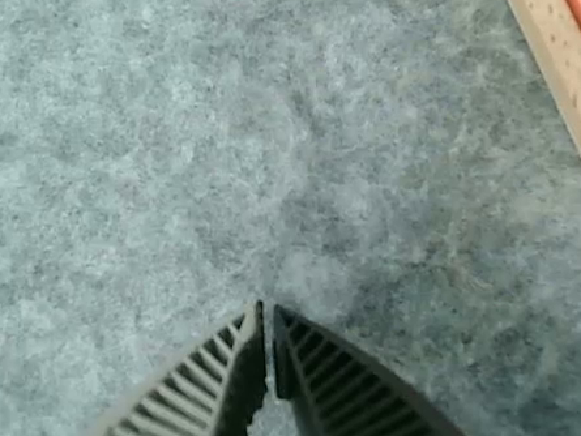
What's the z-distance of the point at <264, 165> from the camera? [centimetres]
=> 14.6 cm
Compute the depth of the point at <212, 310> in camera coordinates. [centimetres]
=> 14.0 cm
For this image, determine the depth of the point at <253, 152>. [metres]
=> 0.147 m
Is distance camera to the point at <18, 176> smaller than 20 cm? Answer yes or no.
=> yes
